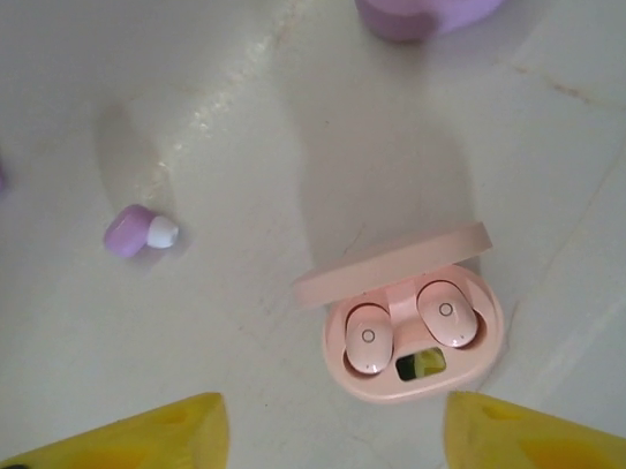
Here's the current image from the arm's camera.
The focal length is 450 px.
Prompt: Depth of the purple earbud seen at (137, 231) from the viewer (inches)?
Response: Approximately 7 inches.

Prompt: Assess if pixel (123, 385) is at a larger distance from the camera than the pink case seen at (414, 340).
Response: Yes.

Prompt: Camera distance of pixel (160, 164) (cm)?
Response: That's 18 centimeters.

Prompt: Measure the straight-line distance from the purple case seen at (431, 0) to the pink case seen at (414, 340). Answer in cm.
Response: Approximately 11 centimeters.

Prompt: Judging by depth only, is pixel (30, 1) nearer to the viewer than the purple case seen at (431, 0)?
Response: No.

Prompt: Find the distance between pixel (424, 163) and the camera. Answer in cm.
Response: 17 centimeters.

